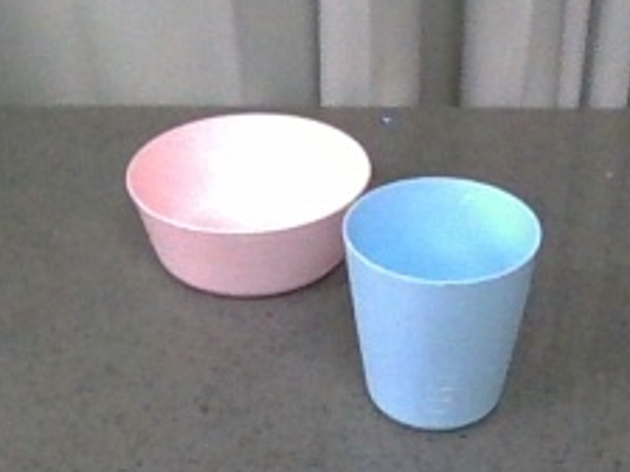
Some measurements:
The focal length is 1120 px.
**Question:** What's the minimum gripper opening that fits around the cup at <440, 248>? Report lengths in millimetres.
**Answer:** Somewhere near 68 millimetres.

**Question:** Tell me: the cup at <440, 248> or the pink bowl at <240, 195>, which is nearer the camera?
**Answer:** The cup is closer to the camera.

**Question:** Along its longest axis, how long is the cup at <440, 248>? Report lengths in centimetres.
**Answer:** It's about 10.2 centimetres long.

